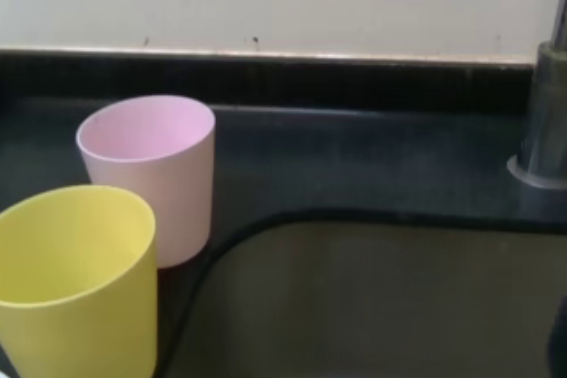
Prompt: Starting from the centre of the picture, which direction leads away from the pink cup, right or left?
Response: Right.

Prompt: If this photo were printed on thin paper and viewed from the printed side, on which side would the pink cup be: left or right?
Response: Left.

